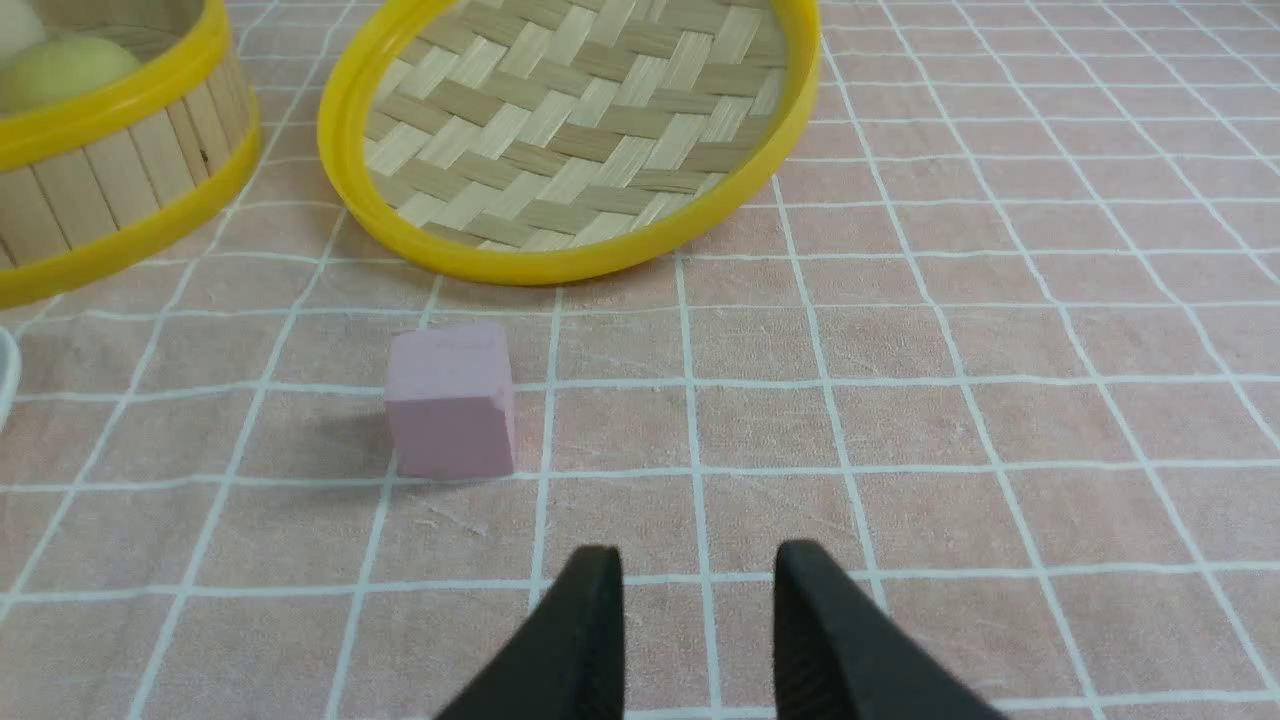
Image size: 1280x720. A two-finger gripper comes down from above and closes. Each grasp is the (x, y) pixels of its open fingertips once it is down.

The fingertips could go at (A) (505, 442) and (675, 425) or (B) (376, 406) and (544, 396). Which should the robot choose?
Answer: B

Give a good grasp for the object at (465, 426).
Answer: [[368, 427], [548, 417]]

